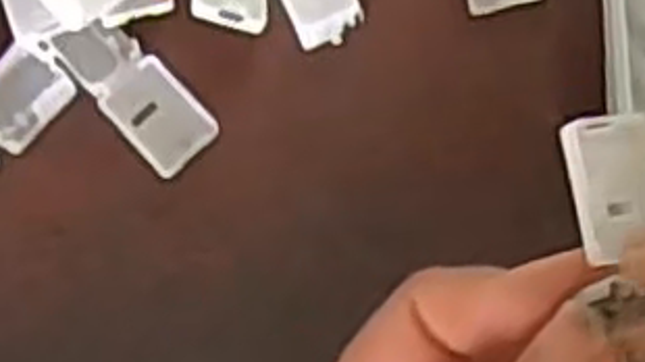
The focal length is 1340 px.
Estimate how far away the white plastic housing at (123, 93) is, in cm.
35.1
